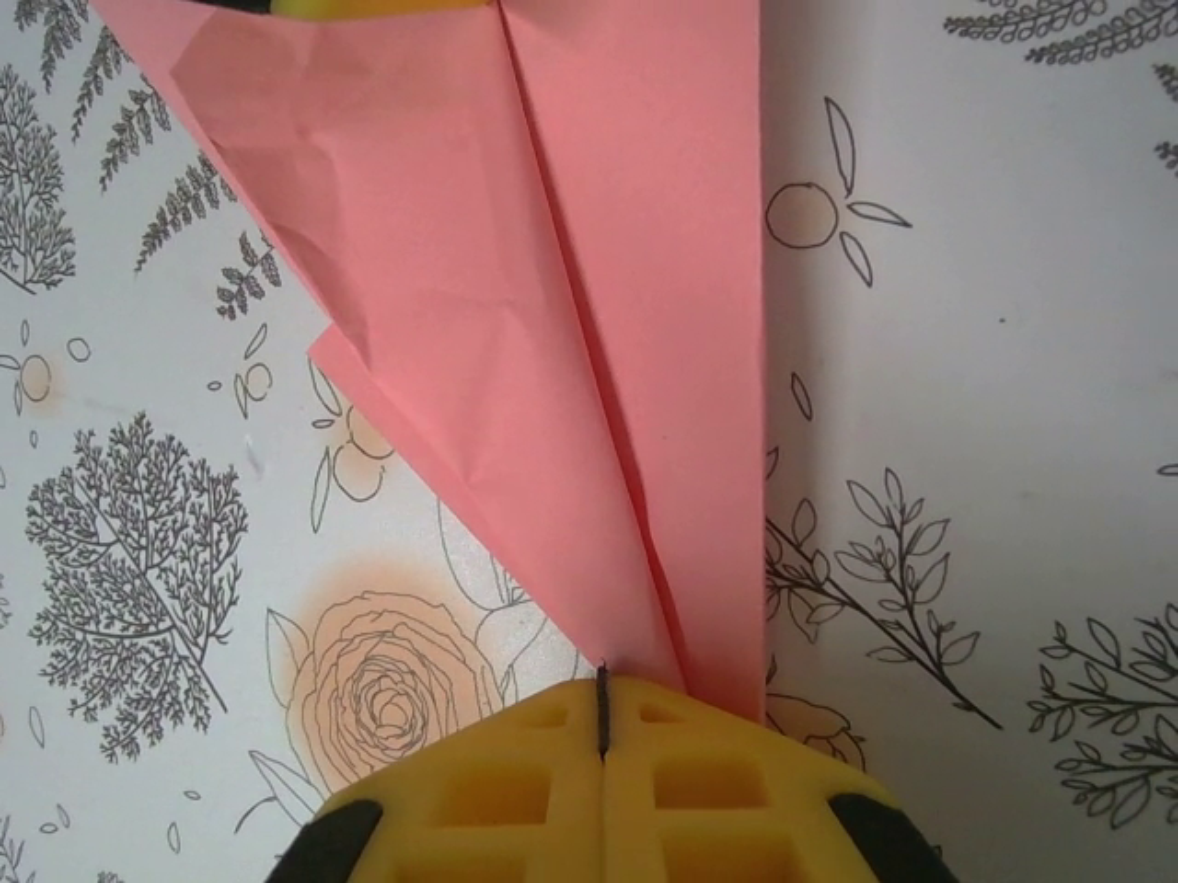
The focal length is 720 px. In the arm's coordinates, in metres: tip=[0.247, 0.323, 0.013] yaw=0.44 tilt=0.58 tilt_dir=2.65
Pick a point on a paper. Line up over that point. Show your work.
Paper: at (545, 332)
Spot straight below the gripper: (610, 708)
Error right in the image ≈ -0.006 m
Error up in the image ≈ 0.050 m
Image right, in the arm's axes = (cos(yaw), sin(yaw)) = (cos(0.44), sin(0.44)) = (0.905, 0.426)
Image up, in the arm's axes = (-sin(yaw), cos(yaw)) = (-0.426, 0.905)
Move = error right × image right + error up × image up = -0.006 × (0.905, 0.426) + 0.050 × (-0.426, 0.905) = (-0.027, 0.043) m
Target = tip + move = (0.247, 0.323) + (-0.027, 0.043) = (0.220, 0.366) m
Distance to move = √((-0.027)² + 0.043²) = 0.051 m
Lined up before the move (within 0.02 m)? 0.051 ≥ 0.02, so no
